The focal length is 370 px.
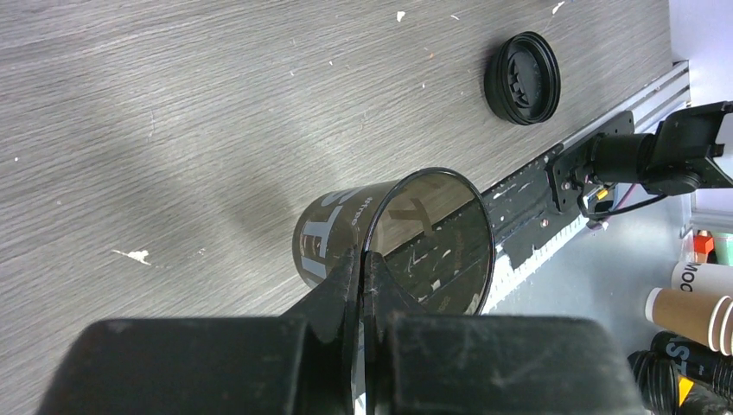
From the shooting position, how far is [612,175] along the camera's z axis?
1.538 ft

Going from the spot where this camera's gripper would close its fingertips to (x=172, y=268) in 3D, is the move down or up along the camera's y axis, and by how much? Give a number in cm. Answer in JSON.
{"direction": "down", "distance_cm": 2.2}

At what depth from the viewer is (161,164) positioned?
0.244 metres

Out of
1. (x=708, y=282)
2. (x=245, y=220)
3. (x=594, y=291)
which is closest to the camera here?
(x=245, y=220)

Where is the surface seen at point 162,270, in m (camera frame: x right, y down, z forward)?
(-0.138, 0.041, 0.252)

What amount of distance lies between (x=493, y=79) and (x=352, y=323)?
354mm

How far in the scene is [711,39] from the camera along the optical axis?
584mm

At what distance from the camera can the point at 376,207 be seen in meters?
0.149

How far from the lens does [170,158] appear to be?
0.808 ft

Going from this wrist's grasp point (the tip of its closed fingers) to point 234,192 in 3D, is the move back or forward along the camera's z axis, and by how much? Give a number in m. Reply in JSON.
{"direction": "forward", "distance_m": 0.121}

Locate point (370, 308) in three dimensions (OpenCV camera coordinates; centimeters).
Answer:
(0.1, 2.2, 8.4)

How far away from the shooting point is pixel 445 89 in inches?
14.20

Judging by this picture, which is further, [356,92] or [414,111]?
[414,111]

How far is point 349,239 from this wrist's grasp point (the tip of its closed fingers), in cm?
0.9

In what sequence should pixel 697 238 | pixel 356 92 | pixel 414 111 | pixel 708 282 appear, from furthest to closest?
pixel 697 238 > pixel 708 282 > pixel 414 111 > pixel 356 92

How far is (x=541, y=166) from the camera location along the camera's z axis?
1.485ft

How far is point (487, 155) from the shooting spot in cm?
40.2

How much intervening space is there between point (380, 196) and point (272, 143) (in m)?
0.155

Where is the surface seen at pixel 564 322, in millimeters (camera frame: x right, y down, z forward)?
(18, 10, 34)

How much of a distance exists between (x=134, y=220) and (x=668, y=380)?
31.96 inches

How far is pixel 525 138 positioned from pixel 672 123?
0.156 m

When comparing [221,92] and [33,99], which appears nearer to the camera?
[33,99]

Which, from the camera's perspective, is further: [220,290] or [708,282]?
[708,282]

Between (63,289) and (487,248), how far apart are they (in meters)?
0.250

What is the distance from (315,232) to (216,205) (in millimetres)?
108

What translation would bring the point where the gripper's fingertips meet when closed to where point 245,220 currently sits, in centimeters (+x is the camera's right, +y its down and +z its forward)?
(-8.7, -1.0, 12.7)

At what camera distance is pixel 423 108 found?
0.350 meters
